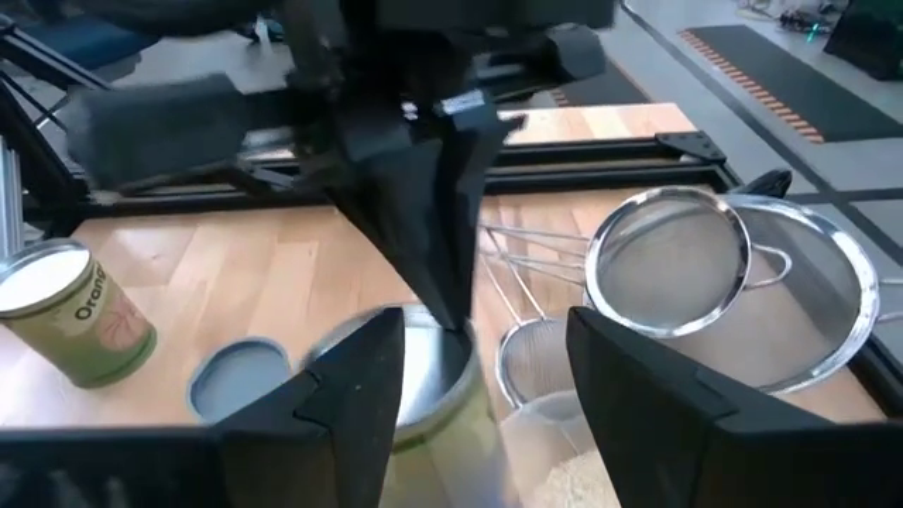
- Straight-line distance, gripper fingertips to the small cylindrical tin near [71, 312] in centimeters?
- Roughly 34.2 centimeters.
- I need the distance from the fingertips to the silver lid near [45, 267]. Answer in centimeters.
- Roughly 36.7 centimeters.
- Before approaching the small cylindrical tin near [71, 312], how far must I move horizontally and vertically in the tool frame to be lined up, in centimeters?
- 27.4 centimeters left; 9.3 centimeters down.
